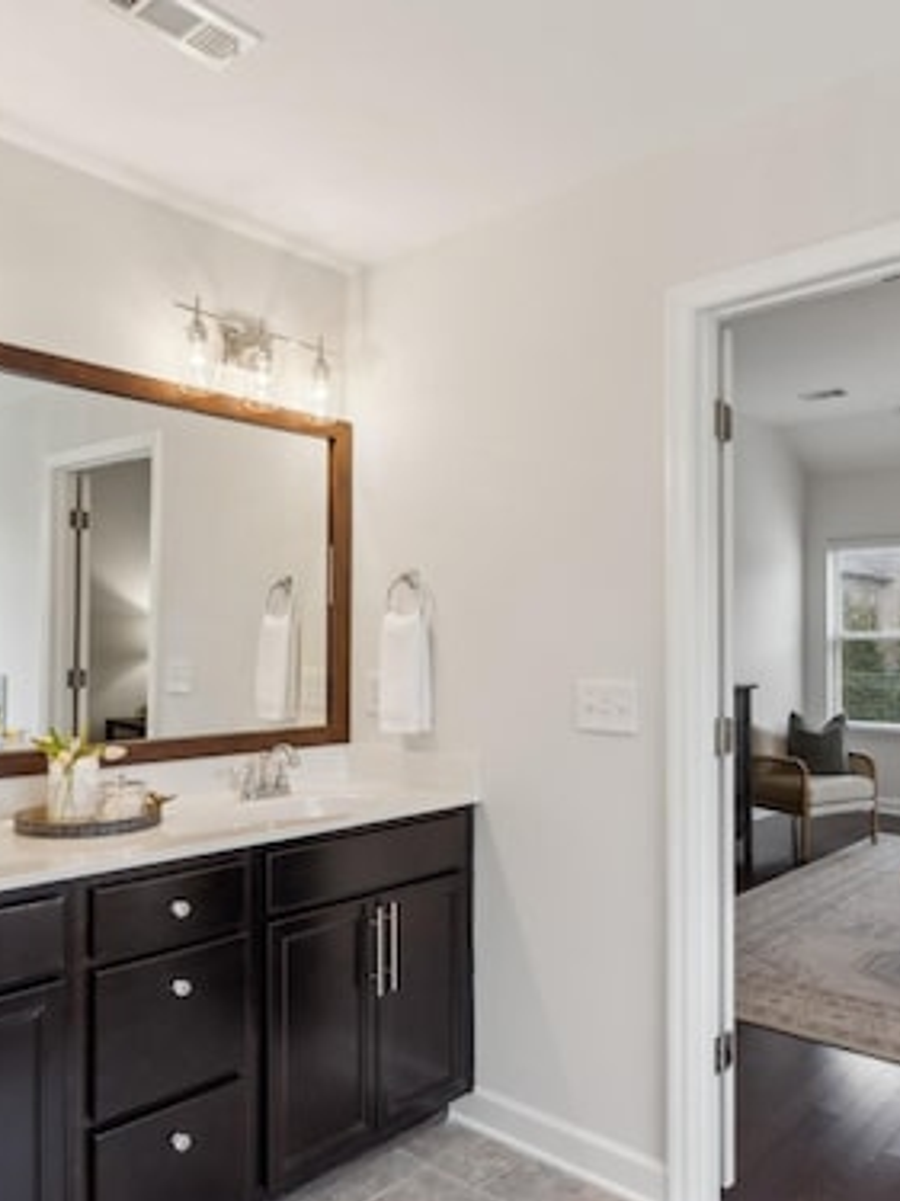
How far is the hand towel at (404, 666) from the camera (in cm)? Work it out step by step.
Edge pixels: (404, 612), (404, 736)
True size ≈ 34.4 cm
Size in the image = 736 − 612 = 124 px
Focal length ≈ 990 px
Depth = focal length × true size ÷ size in the image = 990 × 34.4 ÷ 124 = 274.6 cm
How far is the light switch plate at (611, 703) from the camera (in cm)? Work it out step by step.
Edge pixels: (575, 707), (639, 707)
True size ≈ 15.5 cm
Size in the image = 639 − 575 = 64 px
Depth = focal length × true size ÷ size in the image = 990 × 15.5 ÷ 64 = 239.8 cm
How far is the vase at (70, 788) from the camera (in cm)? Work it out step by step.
Edge pixels: (74, 759), (73, 822)
True size ≈ 14.2 cm
Size in the image = √((74 − 73)² + (822 − 759)²) = 63 px
Depth = focal length × true size ÷ size in the image = 990 × 14.2 ÷ 63 = 223.1 cm
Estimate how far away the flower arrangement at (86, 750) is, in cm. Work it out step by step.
Edge pixels: (32, 745), (128, 750)
True size ≈ 22.3 cm
Size in the image = √((128 − 32)² + (750 − 745)²) = 96 px
Depth = focal length × true size ÷ size in the image = 990 × 22.3 ÷ 96 = 230.0 cm
